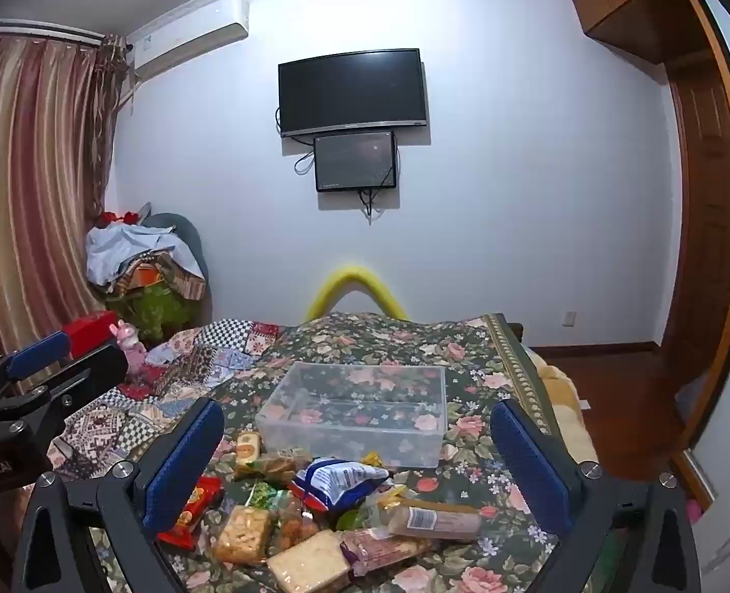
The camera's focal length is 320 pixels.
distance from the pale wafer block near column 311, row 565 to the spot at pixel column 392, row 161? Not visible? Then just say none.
about 1.50 m
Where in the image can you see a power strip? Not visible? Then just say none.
none
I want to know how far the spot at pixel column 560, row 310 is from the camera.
about 1.59 m
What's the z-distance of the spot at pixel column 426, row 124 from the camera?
about 1.40 m
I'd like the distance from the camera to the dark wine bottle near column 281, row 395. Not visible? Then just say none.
none
